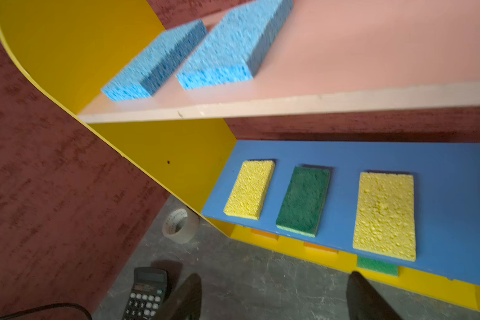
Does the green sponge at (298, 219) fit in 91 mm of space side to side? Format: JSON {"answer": true}
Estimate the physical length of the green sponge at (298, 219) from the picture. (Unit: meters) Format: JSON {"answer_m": 0.116}
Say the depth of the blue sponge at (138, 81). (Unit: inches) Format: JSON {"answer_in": 8.0}
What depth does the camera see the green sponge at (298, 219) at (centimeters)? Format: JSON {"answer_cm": 34.8}
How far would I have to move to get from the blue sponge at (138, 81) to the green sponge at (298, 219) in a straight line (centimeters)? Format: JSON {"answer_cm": 27.7}
